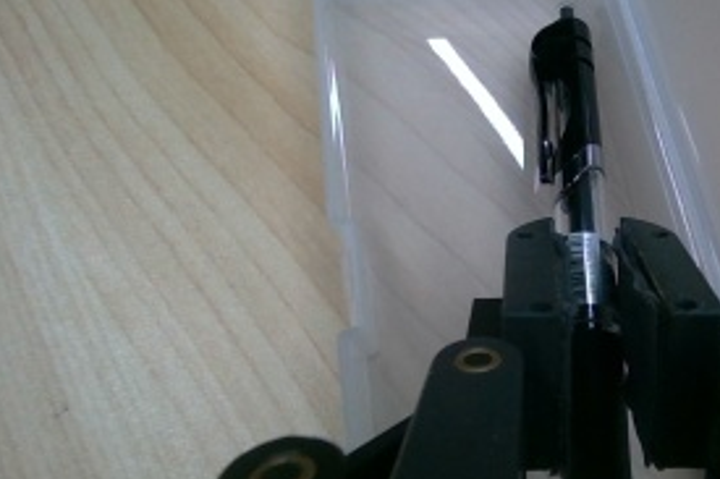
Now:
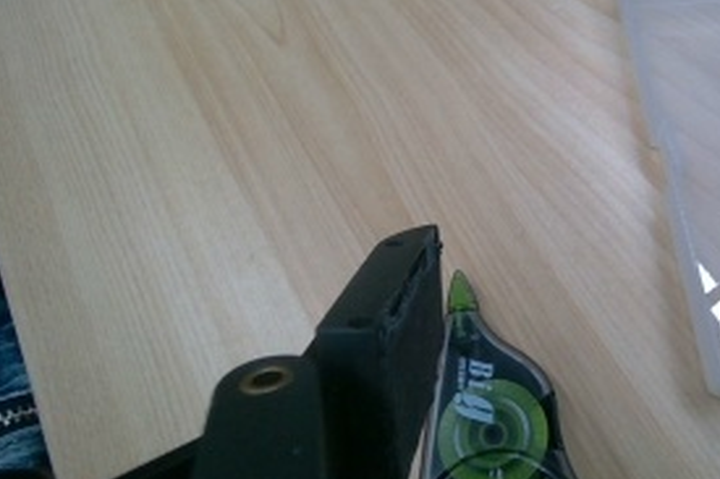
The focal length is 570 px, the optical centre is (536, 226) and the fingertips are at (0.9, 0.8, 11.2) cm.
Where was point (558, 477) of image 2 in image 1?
out of view
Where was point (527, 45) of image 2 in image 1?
[163, 34]
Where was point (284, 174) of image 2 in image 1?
out of view
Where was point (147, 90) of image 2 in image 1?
out of view
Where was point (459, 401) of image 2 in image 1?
out of view
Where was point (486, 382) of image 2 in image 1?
out of view
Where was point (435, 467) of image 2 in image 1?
out of view
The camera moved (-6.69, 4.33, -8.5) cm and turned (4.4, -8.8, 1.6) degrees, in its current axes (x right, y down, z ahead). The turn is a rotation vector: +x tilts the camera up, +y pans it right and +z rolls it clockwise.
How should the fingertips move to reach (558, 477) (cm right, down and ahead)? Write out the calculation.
In image 1: out of view, so can't triangulate
Depth by eye ≈ 15.4 cm
Right of the camera = (x - centre x) × depth / focal length = (558 - 536) × 15.4 / 570 = 0.6 cm
Down from the camera = (y - centre y) × depth / focal length = (477 - 226) × 15.4 / 570 = 6.8 cm
From the fingertips = (right, down, depth) - fingertips = (0.6, 6.8, 15.4) - (0.9, 0.8, 11.2) = (-0.3, 6.0, 4.2) cm
Would the fingertips close on that exact spot? no
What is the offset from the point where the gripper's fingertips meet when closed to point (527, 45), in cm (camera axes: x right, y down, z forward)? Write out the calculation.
In image 1: (163, 34)
Lens distortion: small
With the camera's turn undone = (163, 34) rotated by (-4.4, 8.8, -1.6) degrees = (280, 103)
Disparity in x = 280 - 527 = -247 px
Pixels from centre = 280 - 536 = -256 px
Depth = (focal length × move right - pixels from centre × move ahead) / disparity = (570 × (-6.69) - (-256) × (-8.5)) / (-247) = (-3813.3 - 2176) / (-247) = -5989.3 / (-247) = 24.2 cm
Right of the camera = (x - centre x) × depth / focal length = (527 - 536) × 24.2 / 570 = -0.4 cm
Down from the camera = (y - centre y) × depth / focal length = (45 - 226) × 24.2 / 570 = -7.7 cm
From the fingertips = (right, down, depth) - fingertips = (-0.4, -7.7, 24.2) - (0.9, 0.8, 11.2) = (-1.3, -8.5, 13.0) cm
Would the fingertips close on that exact spot? no
